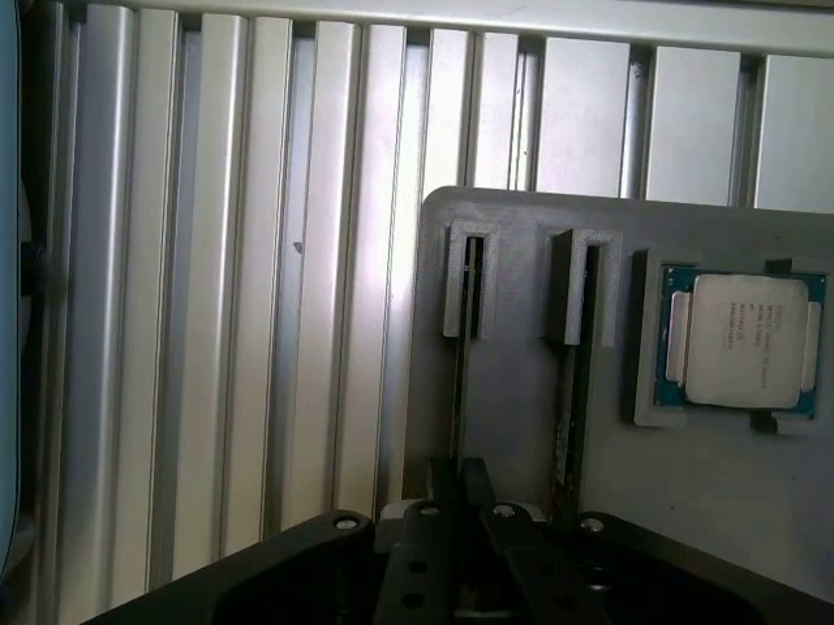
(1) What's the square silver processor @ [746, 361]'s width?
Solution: 4.5cm
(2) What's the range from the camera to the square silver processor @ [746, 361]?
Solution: 16.2cm
